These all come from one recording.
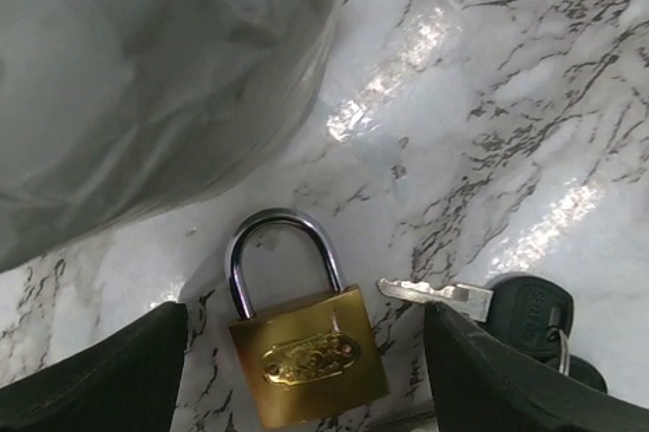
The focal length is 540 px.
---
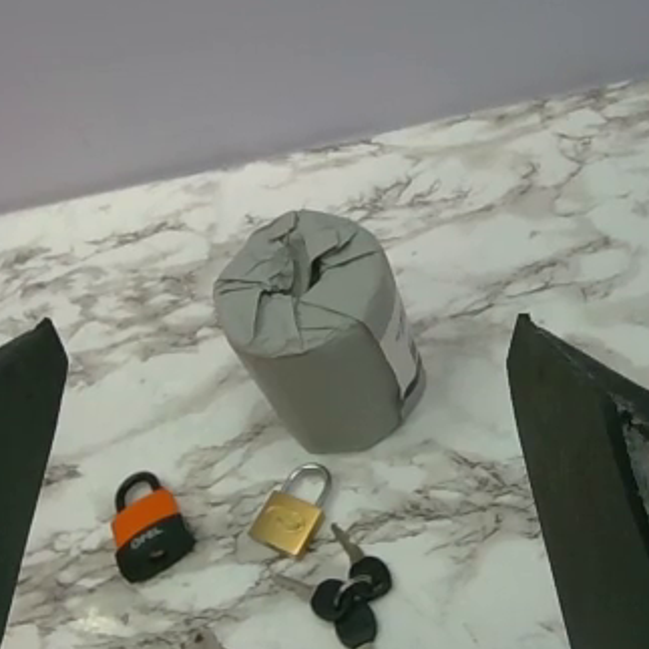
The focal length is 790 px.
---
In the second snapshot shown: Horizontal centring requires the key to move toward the right.
